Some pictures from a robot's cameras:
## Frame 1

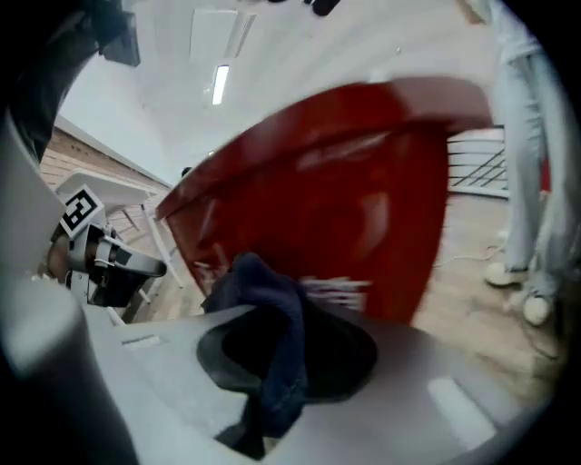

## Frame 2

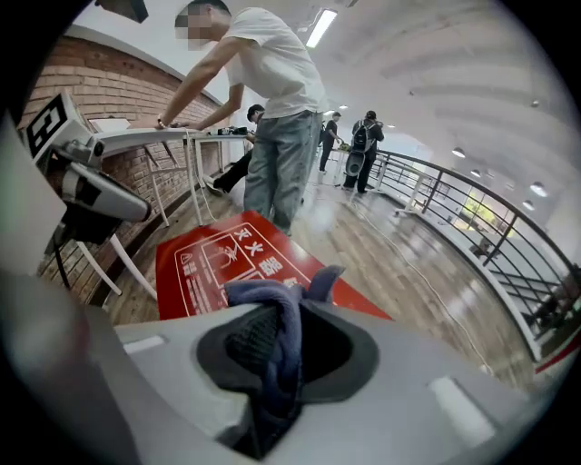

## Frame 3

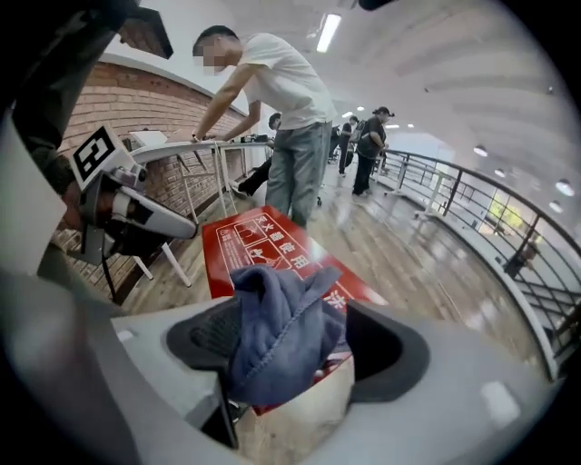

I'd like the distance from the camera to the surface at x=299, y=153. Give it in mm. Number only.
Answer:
711
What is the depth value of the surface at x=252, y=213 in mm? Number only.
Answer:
338
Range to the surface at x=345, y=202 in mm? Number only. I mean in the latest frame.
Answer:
1924
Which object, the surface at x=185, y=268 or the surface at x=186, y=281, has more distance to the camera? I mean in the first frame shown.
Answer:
surface at x=185, y=268
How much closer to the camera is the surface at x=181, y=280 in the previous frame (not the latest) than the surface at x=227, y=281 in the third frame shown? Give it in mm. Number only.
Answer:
48
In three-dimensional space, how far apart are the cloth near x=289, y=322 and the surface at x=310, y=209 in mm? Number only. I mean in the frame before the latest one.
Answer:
1568
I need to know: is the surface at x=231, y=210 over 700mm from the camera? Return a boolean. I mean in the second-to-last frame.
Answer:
True
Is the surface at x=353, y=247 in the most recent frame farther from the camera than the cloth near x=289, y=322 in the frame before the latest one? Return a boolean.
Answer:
True
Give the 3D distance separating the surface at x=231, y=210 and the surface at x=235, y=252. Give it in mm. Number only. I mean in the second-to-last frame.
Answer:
1368
